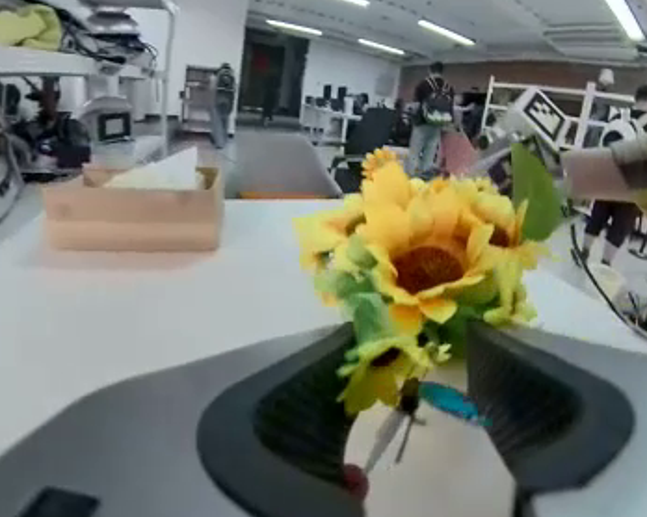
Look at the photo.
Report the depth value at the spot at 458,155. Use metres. About 3.10 m.
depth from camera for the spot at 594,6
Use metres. About 1.37 m.
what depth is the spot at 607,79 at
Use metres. About 1.92 m.
